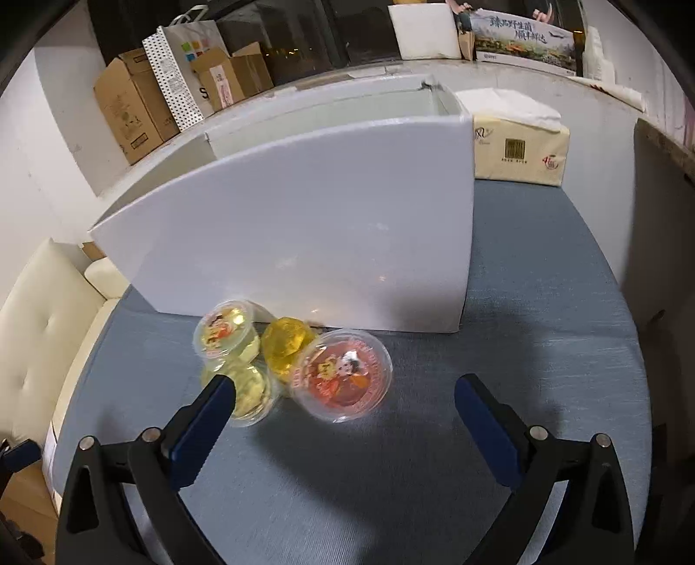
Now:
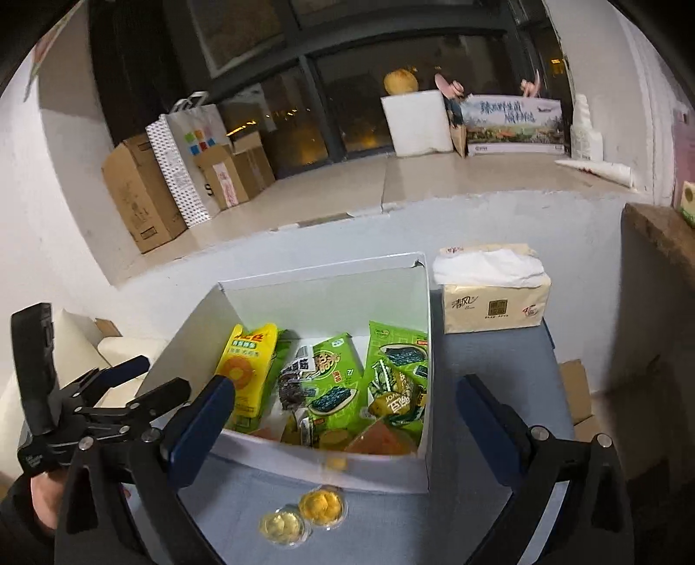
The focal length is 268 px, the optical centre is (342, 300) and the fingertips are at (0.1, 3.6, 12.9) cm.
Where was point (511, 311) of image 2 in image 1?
[530, 157]
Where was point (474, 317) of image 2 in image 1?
[489, 157]
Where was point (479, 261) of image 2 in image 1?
[490, 95]
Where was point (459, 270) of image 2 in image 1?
[469, 103]
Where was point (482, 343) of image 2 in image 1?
[500, 189]
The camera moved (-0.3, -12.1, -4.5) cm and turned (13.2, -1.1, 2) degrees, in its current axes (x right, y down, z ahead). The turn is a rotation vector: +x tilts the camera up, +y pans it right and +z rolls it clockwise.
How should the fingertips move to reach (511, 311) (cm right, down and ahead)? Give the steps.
In image 1: (530, 157)
Lens distortion: too large to triangulate
Estimated depth ≈ 27.1 cm
Right of the camera ≈ 19.9 cm
Down from the camera ≈ 1.3 cm
From the fingertips = (right, down, depth) - fingertips = (19.9, 1.3, 27.1) - (0.1, 3.6, 12.9) = (19.8, -2.3, 14.2) cm
Would the fingertips close on that exact spot? no
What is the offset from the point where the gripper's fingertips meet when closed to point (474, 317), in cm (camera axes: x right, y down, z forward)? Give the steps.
In image 1: (489, 157)
Lens distortion: too large to triangulate
Estimated depth ≈ 29.0 cm
Right of the camera ≈ 15.6 cm
Down from the camera ≈ 2.0 cm
From the fingertips = (right, down, depth) - fingertips = (15.6, 2.0, 29.0) - (0.1, 3.6, 12.9) = (15.5, -1.6, 16.1) cm
Would the fingertips close on that exact spot? no
